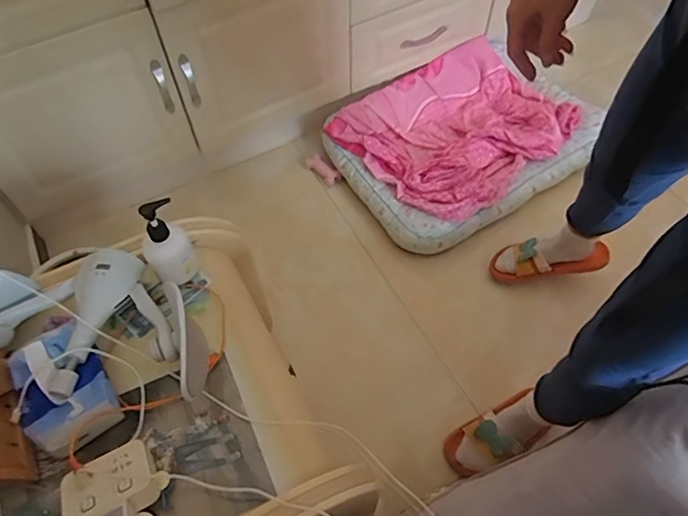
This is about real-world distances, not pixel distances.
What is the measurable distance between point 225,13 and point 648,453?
1.13 metres

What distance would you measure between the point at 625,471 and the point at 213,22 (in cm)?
112.4

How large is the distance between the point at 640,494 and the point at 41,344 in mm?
763

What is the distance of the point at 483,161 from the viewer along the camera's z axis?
4.844 ft

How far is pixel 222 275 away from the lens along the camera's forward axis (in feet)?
4.08

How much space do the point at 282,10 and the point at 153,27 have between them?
0.31 meters

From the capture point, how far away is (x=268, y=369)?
127.9 cm

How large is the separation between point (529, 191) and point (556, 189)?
0.10m

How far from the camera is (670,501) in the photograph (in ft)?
2.00

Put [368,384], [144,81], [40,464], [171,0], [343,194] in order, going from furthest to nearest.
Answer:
[343,194] → [368,384] → [144,81] → [171,0] → [40,464]

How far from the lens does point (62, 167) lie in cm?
122.7

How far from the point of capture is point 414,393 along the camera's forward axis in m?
1.34

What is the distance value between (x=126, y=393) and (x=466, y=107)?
1.32 m

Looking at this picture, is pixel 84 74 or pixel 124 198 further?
pixel 124 198

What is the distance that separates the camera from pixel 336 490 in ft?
2.08

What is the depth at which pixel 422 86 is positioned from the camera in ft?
5.26

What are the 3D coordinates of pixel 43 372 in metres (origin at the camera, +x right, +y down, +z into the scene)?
(-0.385, 0.147, 0.641)

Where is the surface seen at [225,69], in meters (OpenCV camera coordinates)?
(-0.293, -0.461, 1.253)

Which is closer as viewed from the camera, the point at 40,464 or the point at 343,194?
the point at 40,464

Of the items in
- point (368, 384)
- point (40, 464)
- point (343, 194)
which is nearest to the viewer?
point (40, 464)

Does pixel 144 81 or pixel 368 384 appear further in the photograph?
pixel 368 384

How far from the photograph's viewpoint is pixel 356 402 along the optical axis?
131.1cm

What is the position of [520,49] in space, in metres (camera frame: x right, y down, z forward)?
(0.186, -0.221, 0.563)
